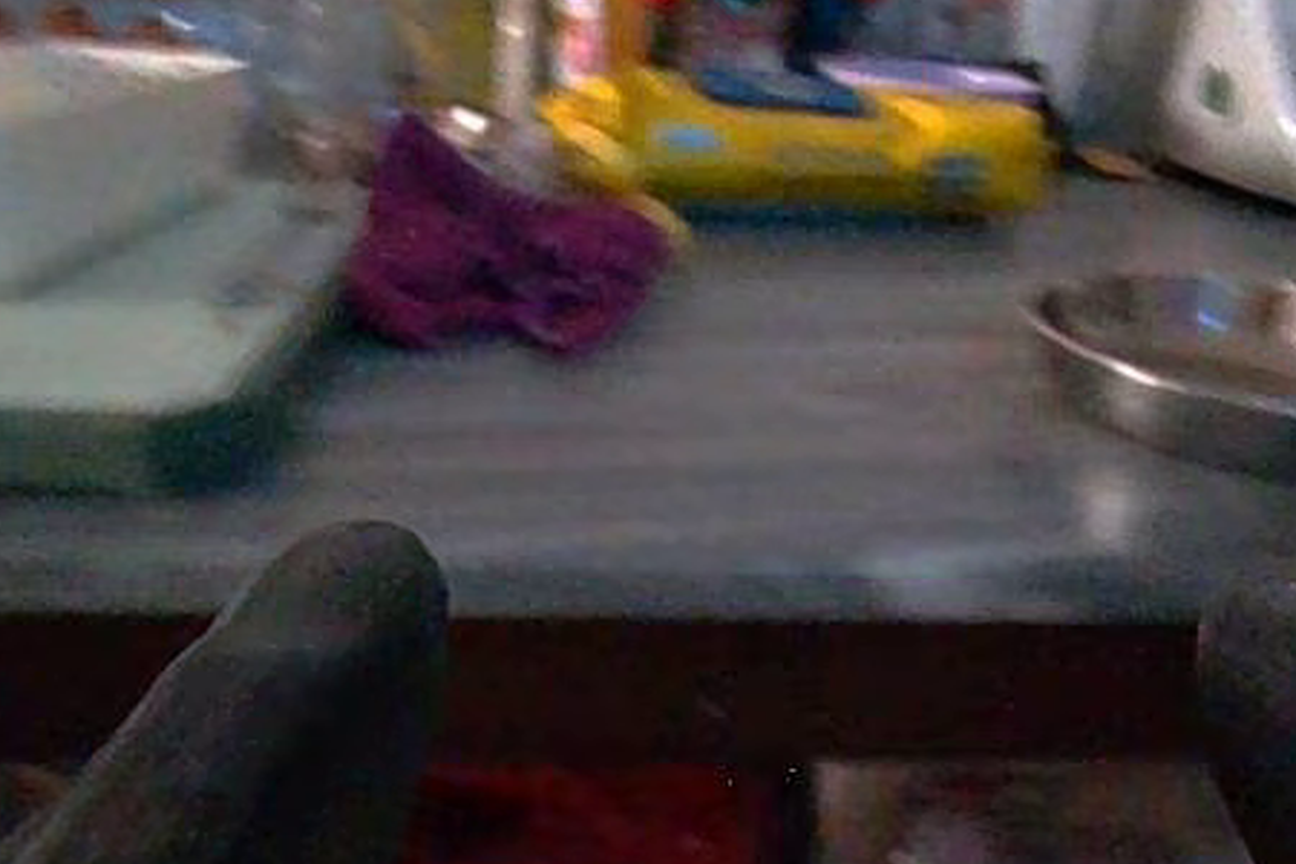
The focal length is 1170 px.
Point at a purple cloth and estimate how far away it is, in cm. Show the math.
Pixel: (459, 252)
Endpoints: (369, 214), (620, 322)
Size in pixels = √((620 − 369)² + (322 − 214)²) = 273 px
Real size ≈ 10.7 cm
Distance = focal length × real size / size in pixels = 1170 × 10.7 / 273 = 45.9 cm
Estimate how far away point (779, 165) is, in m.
0.58
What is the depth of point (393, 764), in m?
0.09
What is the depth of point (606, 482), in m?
0.33
